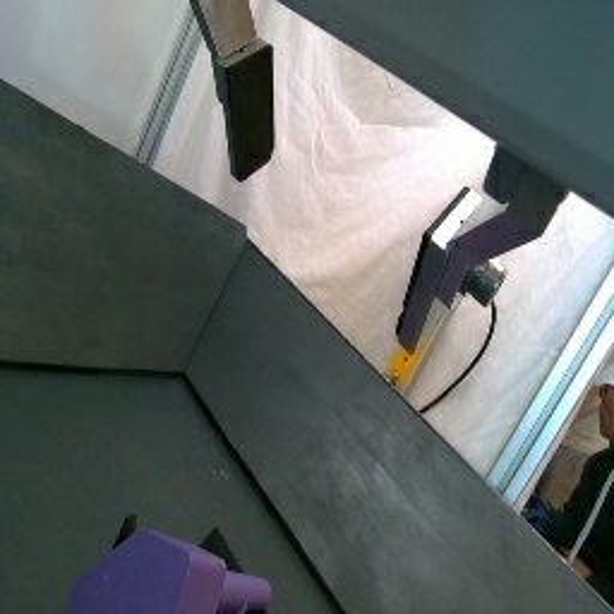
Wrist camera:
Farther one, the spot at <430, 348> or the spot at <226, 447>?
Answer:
The spot at <430, 348>.
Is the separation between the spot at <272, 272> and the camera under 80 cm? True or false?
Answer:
True.
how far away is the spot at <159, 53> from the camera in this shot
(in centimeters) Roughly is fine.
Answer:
94 cm.
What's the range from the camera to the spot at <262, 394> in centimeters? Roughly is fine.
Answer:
50 cm.
